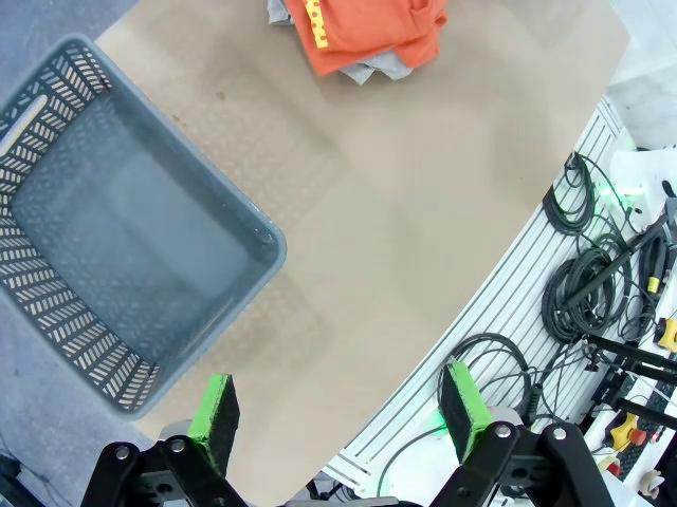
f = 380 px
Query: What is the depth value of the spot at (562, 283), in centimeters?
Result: 70 cm
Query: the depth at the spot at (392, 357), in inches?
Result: 19 in
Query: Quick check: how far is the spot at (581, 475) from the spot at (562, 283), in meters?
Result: 0.75 m
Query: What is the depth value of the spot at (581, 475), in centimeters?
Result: 7 cm
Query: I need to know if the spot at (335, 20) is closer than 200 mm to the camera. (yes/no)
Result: no
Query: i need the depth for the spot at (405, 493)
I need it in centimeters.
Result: 62 cm
